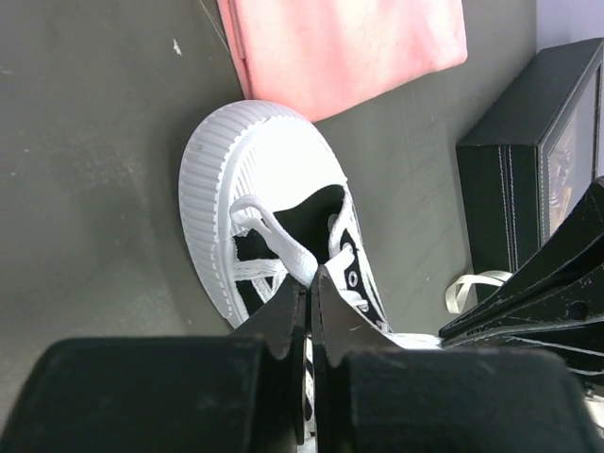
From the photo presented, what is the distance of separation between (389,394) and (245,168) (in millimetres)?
129

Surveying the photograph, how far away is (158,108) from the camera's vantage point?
159 millimetres

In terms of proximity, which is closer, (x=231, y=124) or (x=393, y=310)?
(x=231, y=124)

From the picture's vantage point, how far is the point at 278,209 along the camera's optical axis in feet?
0.546

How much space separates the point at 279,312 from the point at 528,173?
350 millimetres

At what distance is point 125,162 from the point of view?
0.152 metres

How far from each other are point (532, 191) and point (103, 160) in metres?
0.376

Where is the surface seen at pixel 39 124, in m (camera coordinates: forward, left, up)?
(0.130, 0.096, 0.037)

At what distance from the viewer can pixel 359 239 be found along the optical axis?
20.6cm

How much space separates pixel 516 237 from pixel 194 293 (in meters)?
0.363

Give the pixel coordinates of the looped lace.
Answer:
(270, 236)

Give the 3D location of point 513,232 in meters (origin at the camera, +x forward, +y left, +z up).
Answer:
(0.402, -0.227, -0.006)

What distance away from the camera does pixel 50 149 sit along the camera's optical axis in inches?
5.25

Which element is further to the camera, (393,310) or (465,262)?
(465,262)

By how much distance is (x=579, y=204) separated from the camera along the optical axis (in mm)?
159

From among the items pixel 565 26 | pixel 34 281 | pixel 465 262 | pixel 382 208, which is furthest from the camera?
pixel 565 26

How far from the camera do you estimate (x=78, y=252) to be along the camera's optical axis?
5.68 inches

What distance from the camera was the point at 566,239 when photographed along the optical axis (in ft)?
0.543
